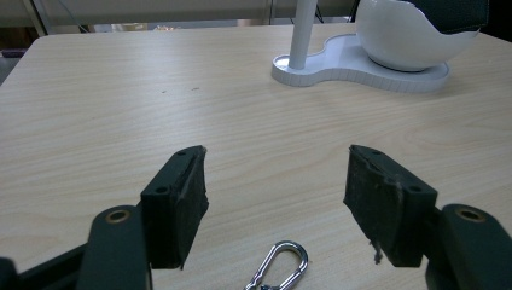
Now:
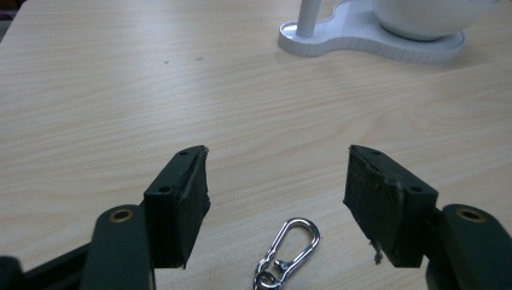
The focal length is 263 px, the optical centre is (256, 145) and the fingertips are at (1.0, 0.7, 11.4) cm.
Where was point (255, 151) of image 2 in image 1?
[246, 175]
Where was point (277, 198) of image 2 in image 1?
[266, 222]
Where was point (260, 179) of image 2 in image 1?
[249, 202]
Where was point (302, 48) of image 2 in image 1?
[294, 79]
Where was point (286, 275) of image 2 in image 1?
out of view
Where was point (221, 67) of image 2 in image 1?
[216, 96]
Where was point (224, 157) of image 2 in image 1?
[214, 181]
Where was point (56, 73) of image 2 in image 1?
[57, 101]
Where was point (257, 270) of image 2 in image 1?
out of view
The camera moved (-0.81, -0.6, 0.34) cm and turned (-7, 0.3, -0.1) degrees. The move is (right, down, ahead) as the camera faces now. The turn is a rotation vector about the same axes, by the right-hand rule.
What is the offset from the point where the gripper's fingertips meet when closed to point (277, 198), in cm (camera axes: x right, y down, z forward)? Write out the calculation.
Same point in image 1: (266, 222)
Lens distortion: small
With the camera's turn undone = (266, 222) rotated by (7, -0.3, 0.1) degrees = (264, 188)
Shift in x = 264 - 277 = -13 px
Pixels from centre = 264 - 256 = 8 px
Depth = (focal length × move right - pixels from centre × move ahead) / shift = (263 × (-0.81) - 8 × 0.34) / (-13) = (-213.03 - 2.72) / (-13) = -215.75 / (-13) = 16.6 cm
Right of the camera = (x - centre x) × depth / focal length = (277 - 256) × 16.6 / 263 = 1.3 cm
Down from the camera = (y - centre y) × depth / focal length = (198 - 145) × 16.6 / 263 = 3.3 cm
From the fingertips = (right, down, depth) - fingertips = (1.3, 3.3, 16.6) - (1.0, 0.7, 11.4) = (0.3, 2.6, 5.2) cm
Is that point where the fingertips would close? no
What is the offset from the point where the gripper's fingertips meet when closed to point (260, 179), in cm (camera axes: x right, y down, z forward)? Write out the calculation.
Same point in image 1: (249, 202)
Lens distortion: small
With the camera's turn undone = (249, 202) rotated by (7, -0.3, 0.1) degrees = (248, 169)
Shift in x = 248 - 260 = -12 px
Pixels from centre = 248 - 256 = -8 px
Depth = (focal length × move right - pixels from centre × move ahead) / shift = (263 × (-0.81) - (-8) × 0.34) / (-12) = (-213.03 - (-2.72)) / (-12) = -210.31 / (-12) = 17.5 cm
Right of the camera = (x - centre x) × depth / focal length = (260 - 256) × 17.5 / 263 = 0.3 cm
Down from the camera = (y - centre y) × depth / focal length = (179 - 145) × 17.5 / 263 = 2.3 cm
From the fingertips = (right, down, depth) - fingertips = (0.3, 2.3, 17.5) - (1.0, 0.7, 11.4) = (-0.7, 1.6, 6.1) cm
Is that point where the fingertips would close? no
